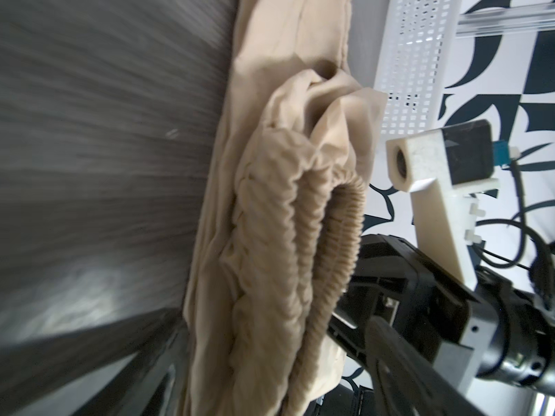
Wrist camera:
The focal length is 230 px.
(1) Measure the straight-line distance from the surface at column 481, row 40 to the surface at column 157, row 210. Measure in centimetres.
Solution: 82.2 centimetres
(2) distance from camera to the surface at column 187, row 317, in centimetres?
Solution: 9.6 centimetres
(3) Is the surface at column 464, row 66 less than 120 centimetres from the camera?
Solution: yes
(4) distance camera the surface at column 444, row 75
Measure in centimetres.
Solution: 34.2 centimetres
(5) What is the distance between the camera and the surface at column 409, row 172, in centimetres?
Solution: 13.7 centimetres
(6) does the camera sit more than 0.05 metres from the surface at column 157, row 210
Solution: yes
